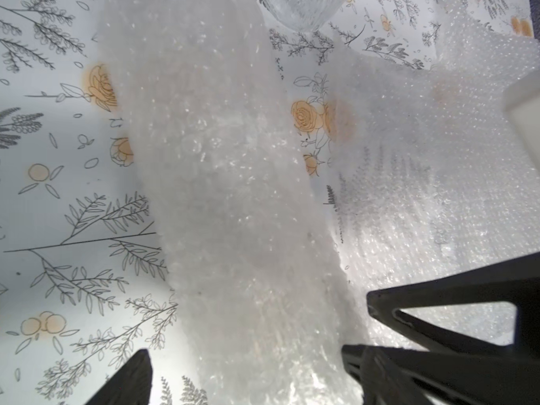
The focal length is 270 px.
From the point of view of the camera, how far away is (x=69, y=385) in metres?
0.134

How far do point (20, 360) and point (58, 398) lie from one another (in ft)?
0.088

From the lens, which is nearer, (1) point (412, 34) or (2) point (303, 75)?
(2) point (303, 75)

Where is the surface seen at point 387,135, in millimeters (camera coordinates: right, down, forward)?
(120, -64, 285)

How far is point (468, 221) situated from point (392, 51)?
201 millimetres

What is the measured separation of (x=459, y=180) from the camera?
326mm

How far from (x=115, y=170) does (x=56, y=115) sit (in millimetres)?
42

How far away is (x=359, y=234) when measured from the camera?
250mm

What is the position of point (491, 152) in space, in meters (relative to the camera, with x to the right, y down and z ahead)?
(0.278, -0.058, 0.357)

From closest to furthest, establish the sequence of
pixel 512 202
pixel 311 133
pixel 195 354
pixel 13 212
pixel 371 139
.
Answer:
pixel 13 212 < pixel 195 354 < pixel 311 133 < pixel 371 139 < pixel 512 202

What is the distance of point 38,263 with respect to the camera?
0.134 metres

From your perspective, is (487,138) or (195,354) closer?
(195,354)

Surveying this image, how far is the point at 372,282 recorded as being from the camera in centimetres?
25.2

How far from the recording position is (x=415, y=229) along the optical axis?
0.944ft

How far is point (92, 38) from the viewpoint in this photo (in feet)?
0.524

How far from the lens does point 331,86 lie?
0.255m

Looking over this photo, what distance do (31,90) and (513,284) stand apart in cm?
25.2

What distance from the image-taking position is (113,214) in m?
0.154

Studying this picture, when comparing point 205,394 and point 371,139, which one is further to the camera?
point 371,139

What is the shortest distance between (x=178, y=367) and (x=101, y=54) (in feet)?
0.620

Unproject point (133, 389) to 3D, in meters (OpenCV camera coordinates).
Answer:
(-0.043, 0.055, 0.080)

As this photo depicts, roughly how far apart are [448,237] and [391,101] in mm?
152

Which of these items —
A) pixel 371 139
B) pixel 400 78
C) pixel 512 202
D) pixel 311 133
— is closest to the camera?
pixel 311 133
